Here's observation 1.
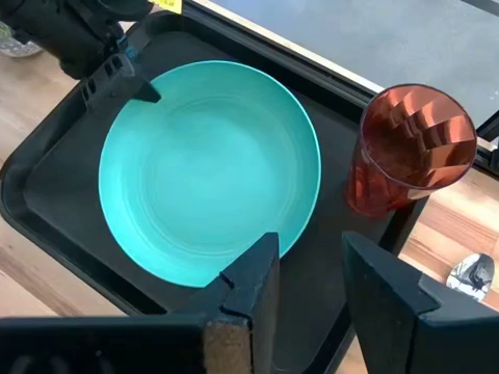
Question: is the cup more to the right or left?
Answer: right

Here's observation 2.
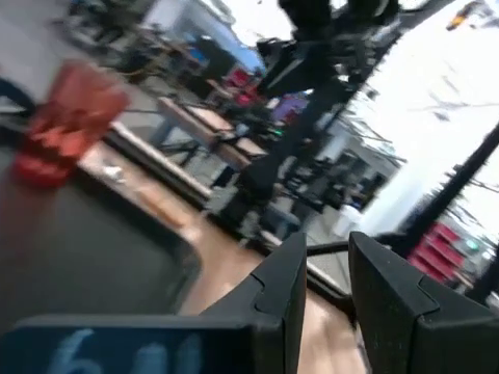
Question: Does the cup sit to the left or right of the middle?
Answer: left

